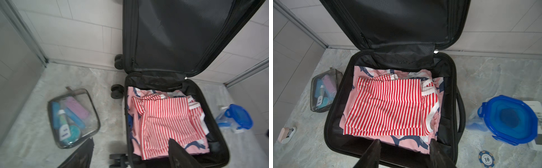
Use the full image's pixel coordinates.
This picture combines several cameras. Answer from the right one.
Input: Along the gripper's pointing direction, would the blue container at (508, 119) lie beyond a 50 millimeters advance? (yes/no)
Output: Yes
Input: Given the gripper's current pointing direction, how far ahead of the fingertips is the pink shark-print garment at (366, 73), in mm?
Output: 298 millimeters
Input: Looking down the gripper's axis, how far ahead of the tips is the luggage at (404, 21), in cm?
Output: 25.8 centimeters
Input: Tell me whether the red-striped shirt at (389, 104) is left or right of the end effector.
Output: Left
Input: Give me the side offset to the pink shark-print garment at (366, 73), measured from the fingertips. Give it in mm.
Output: Left 139 millimeters
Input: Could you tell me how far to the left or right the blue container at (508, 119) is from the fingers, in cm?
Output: Right 22.7 centimeters
